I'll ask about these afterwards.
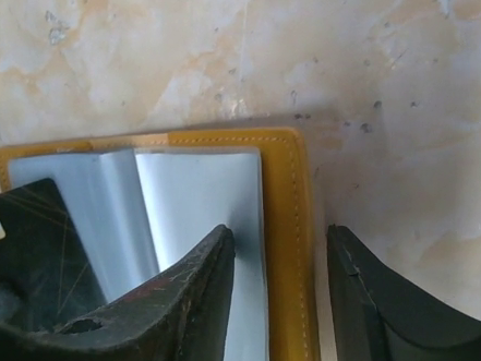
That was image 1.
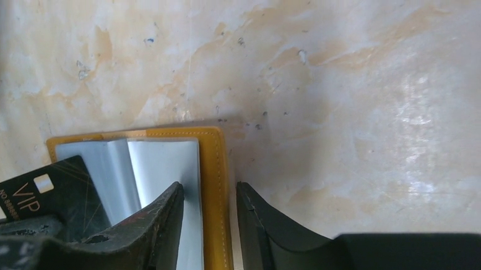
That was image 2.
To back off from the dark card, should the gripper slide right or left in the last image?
right

